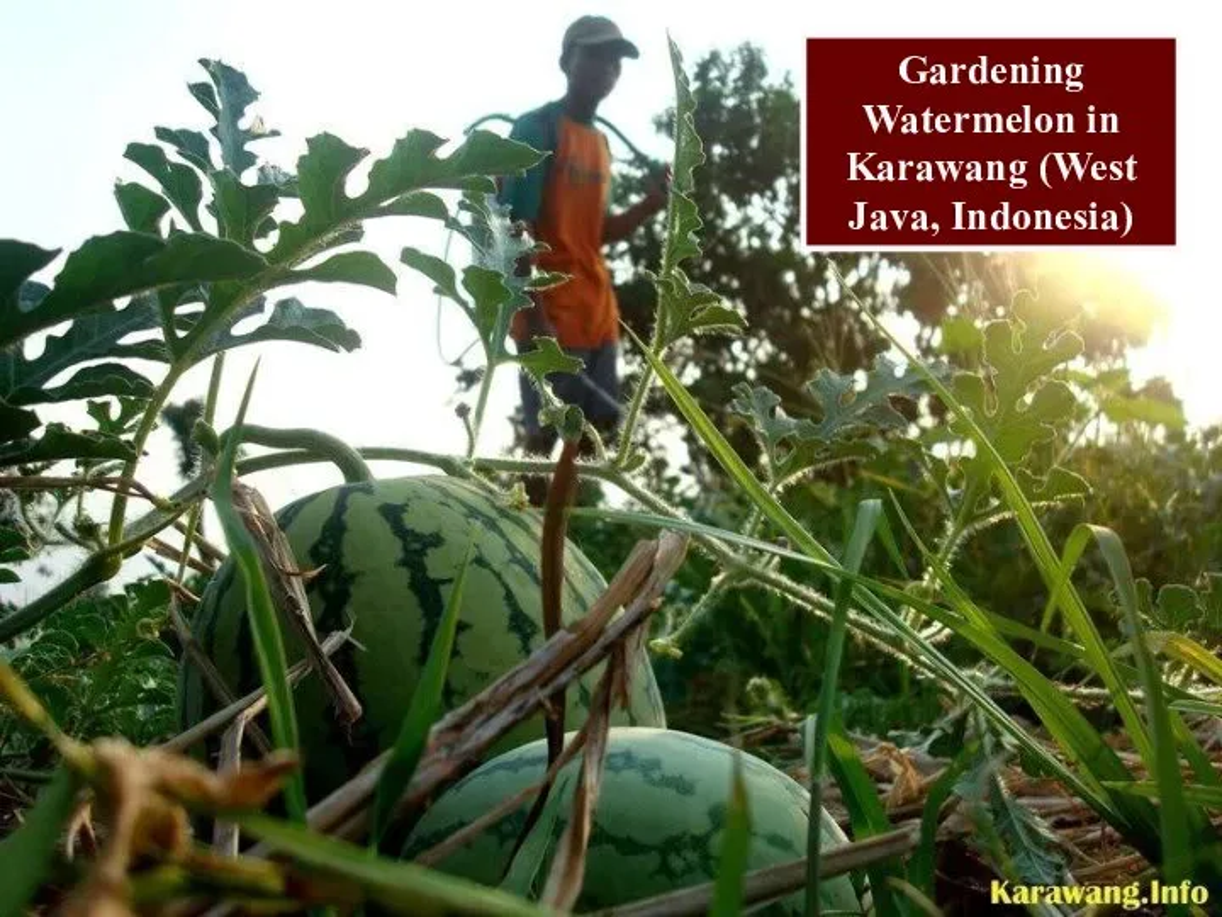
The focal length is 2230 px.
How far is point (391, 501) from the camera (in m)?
1.50
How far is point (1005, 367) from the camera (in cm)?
155.4
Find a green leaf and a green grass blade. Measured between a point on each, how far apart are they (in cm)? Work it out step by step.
Green leaf: pixel (903, 630), depth ~ 124.0 cm
Green grass blade: pixel (992, 647), depth ~ 122.6 cm
Difference across the image ~ 4.7 cm
Depth difference = 124.0 - 122.6 = 1.4 cm
Total distance = sqrt(difference across the image**2 + depth difference**2) = sqrt(4.7**2 + 1.4**2) = 4.9 cm
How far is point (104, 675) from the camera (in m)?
1.51
